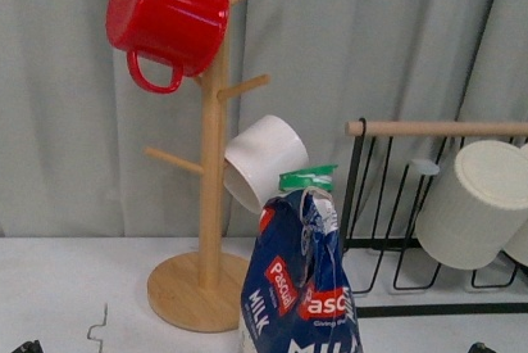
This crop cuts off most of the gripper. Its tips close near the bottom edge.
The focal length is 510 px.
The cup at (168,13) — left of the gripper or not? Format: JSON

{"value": true}

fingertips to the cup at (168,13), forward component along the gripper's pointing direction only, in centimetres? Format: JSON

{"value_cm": 30.4}

